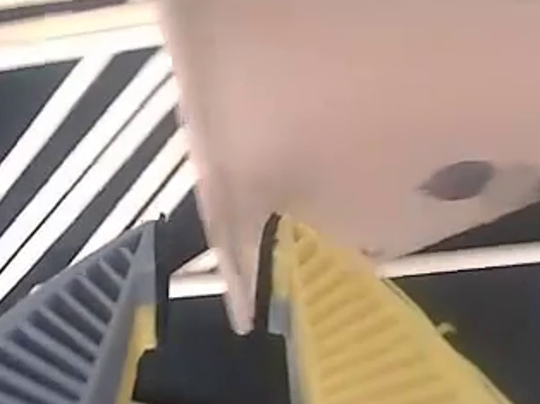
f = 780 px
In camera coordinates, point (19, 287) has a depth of 23.2 cm.
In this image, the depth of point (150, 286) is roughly 12.0 cm.
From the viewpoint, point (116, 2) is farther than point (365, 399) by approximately 10.8 cm.
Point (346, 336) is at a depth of 10.6 cm.
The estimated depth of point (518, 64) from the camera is 15.3 cm.
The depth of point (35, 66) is 20.8 cm.
